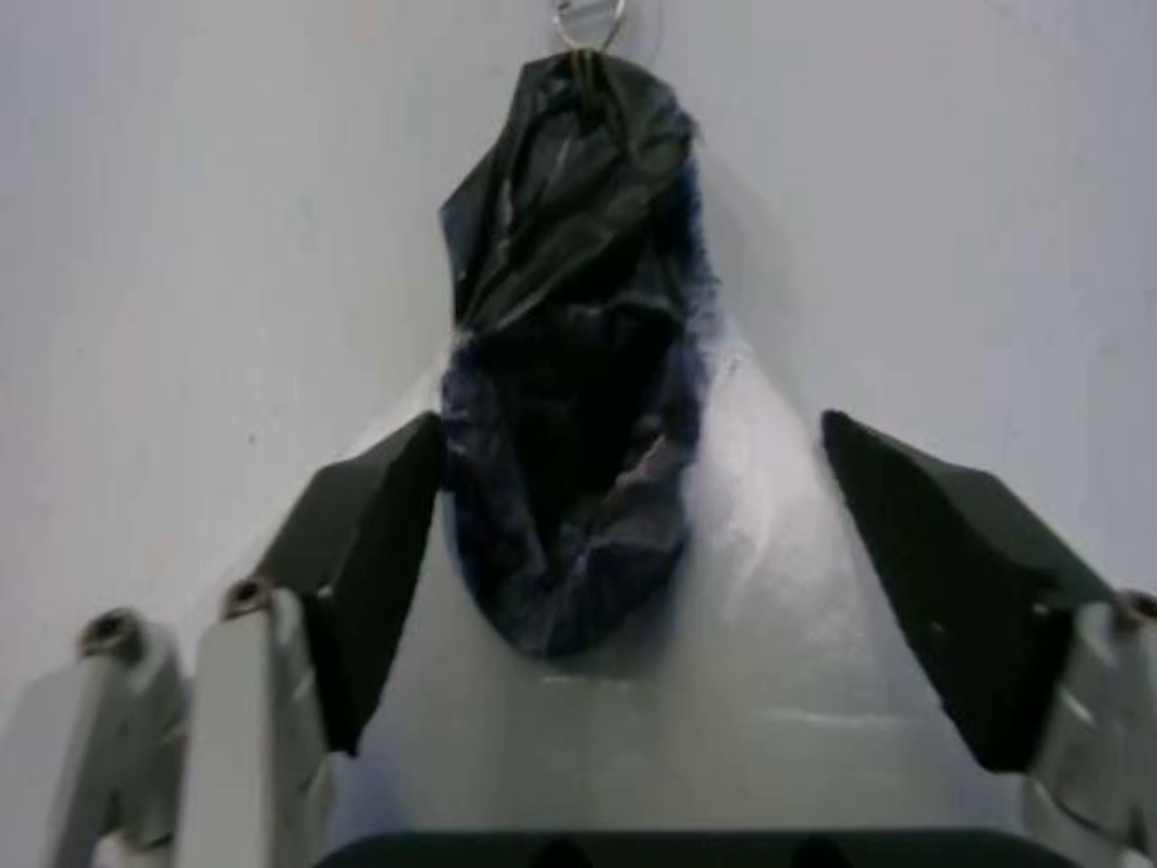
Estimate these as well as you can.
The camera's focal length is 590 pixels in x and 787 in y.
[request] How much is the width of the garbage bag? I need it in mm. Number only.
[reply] 62
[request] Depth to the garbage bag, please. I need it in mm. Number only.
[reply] 141
